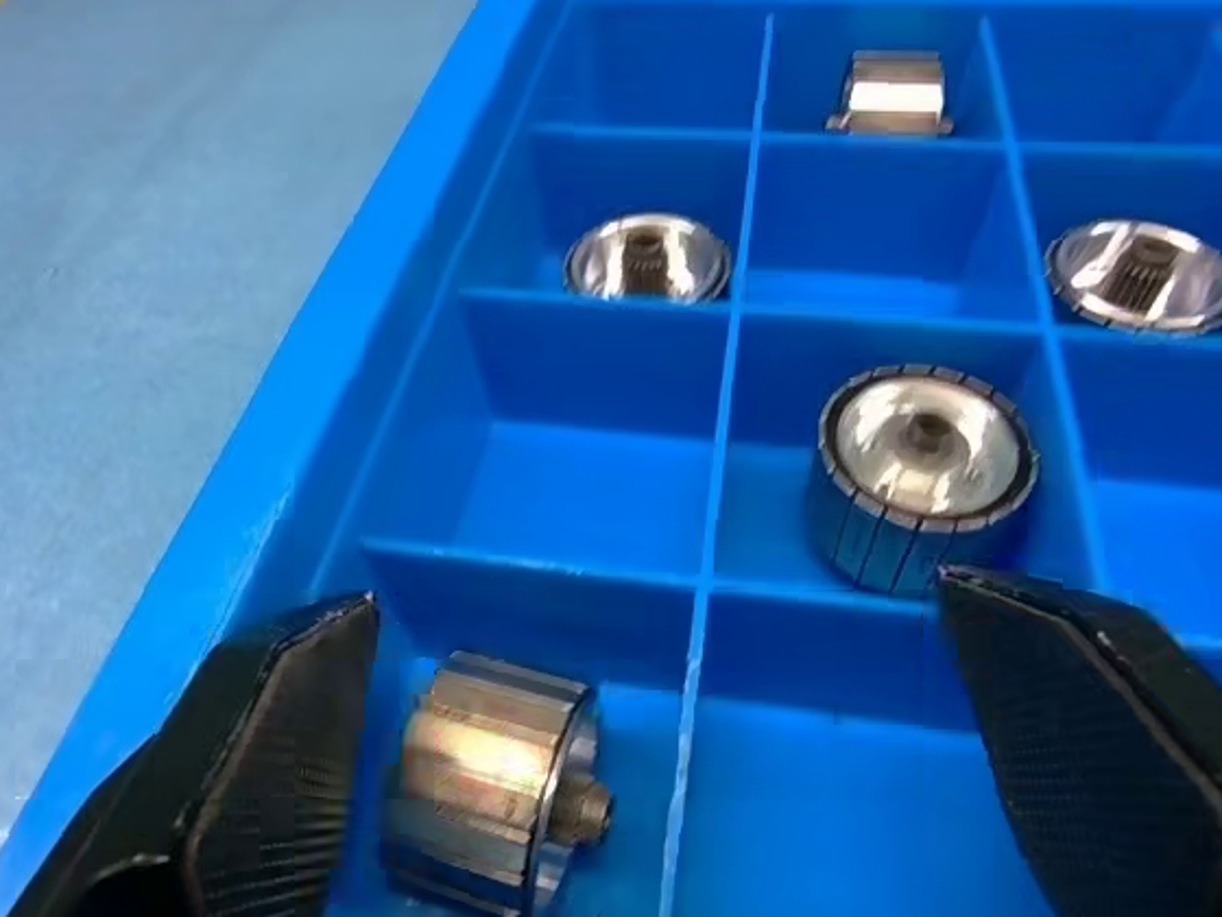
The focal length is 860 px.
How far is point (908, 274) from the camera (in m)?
0.20
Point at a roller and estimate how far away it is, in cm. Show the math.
Position in the image: (492, 787)
Edges: (444, 902), (555, 675)
Size in the image = √((555 − 444)² + (902 − 675)²) = 253 px
Physical size ≈ 3.3 cm
Distance from the camera = focal length × physical size ÷ size in the image = 860 × 3.3 ÷ 253 = 11.2 cm
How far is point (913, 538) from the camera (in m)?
0.14
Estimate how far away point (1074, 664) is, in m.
0.08
